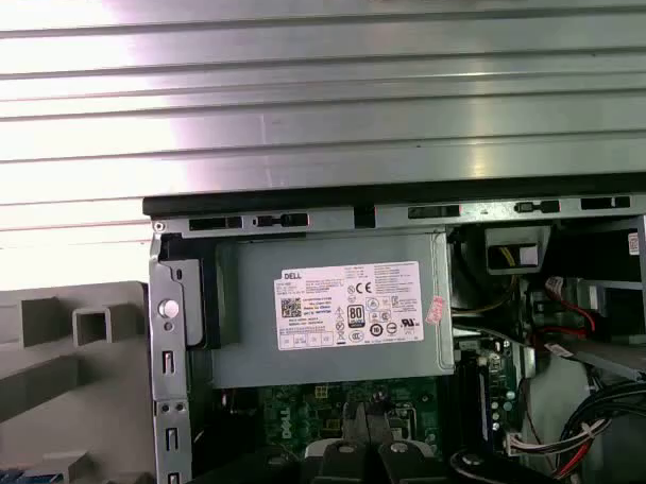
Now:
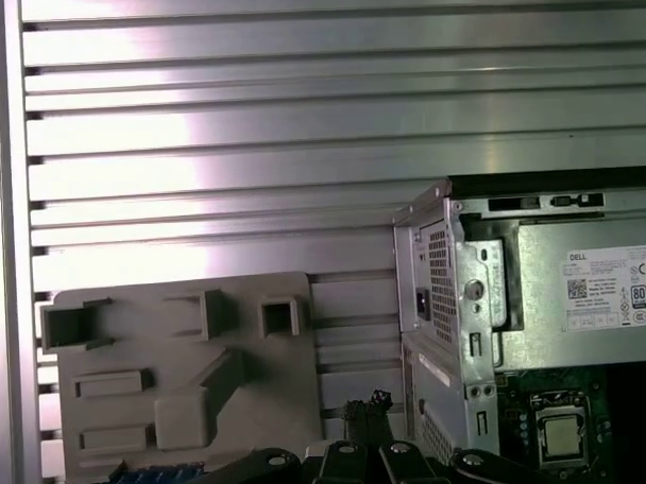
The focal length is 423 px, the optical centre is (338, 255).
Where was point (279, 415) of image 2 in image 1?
[111, 420]
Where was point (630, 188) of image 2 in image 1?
[335, 207]
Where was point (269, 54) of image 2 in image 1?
[110, 67]
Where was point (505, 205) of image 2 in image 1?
[208, 225]
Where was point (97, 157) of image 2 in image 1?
out of view
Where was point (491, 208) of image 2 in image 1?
[192, 228]
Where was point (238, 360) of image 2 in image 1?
[70, 365]
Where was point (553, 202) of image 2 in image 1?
[255, 222]
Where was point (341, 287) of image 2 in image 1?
hidden
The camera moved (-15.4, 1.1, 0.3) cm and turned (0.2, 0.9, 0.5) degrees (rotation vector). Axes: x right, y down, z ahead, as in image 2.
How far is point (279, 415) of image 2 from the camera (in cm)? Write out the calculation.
Same point in image 1: (111, 420)
Lens distortion: small
With the camera's turn undone = (111, 420) rotated by (-0.2, -0.9, -0.5) degrees = (104, 425)
Disparity in x = 104 − 279 = -175 px
Pixels from centre = 104 − 338 = -234 px
Depth = (focal length × move right − pixels from centre × move ahead) / disparity = (423 × (-15.4) − (-234) × 0.3) / (-175) = (-6514.2 − (-70.2)) / (-175) = -6444 / (-175) = 36.8 cm
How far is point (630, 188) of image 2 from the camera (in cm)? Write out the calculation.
Same point in image 1: (335, 207)
Lens distortion: small
With the camera's turn undone = (335, 207) rotated by (-0.2, -0.9, -0.5) degrees = (328, 209)
Disparity in x = 328 − 630 = -302 px
Pixels from centre = 328 − 338 = -10 px
Depth = (focal length × move right − pixels from centre × move ahead) / disparity = (423 × (-15.4) − (-10) × 0.3) / (-302) = (-6514.2 − (-3)) / (-302) = -6511.2 / (-302) = 21.6 cm
